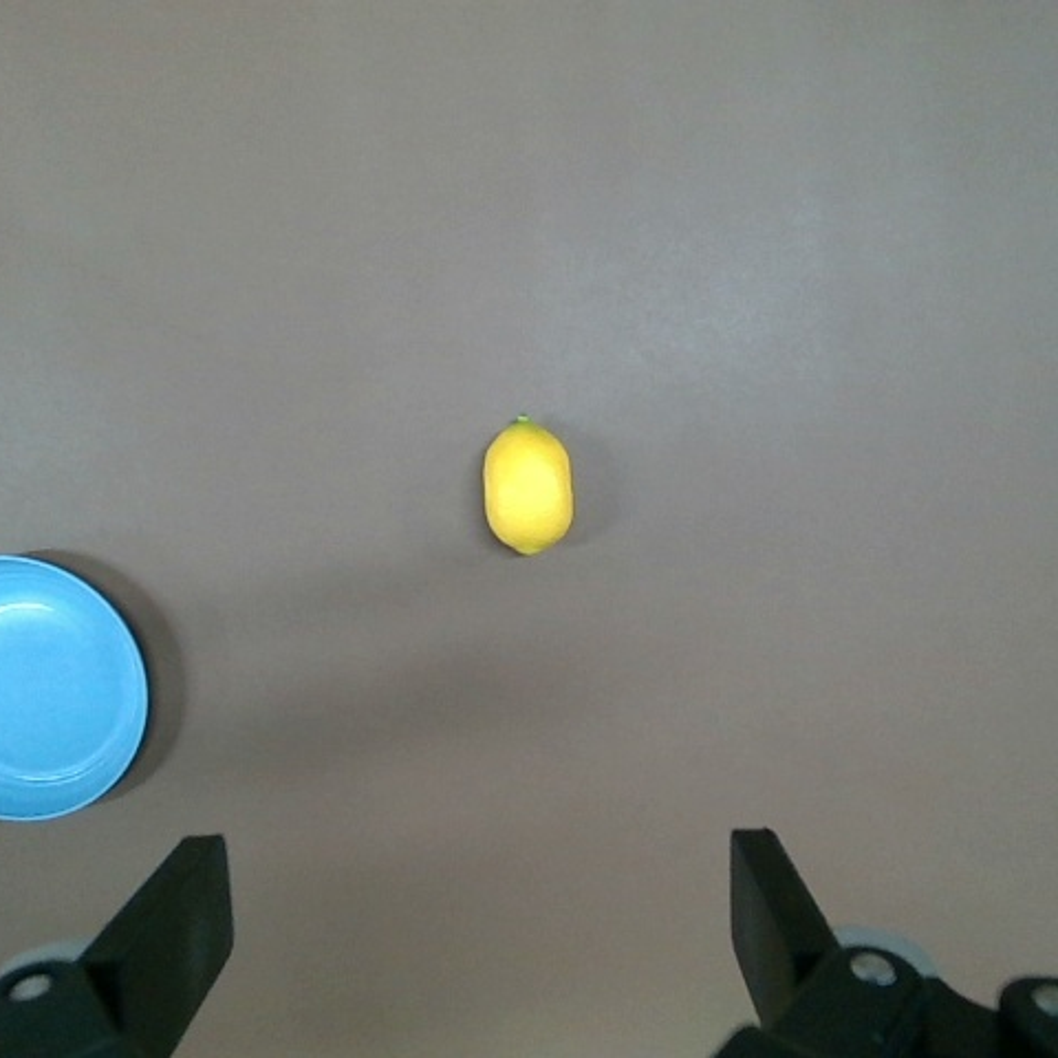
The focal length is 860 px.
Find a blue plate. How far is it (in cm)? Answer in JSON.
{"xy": [12, 677], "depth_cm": 61.9}
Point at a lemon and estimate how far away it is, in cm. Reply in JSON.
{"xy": [525, 461], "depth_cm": 55.0}
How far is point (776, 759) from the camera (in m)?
0.628
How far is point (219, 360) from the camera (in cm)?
60.2
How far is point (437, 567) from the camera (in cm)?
61.7
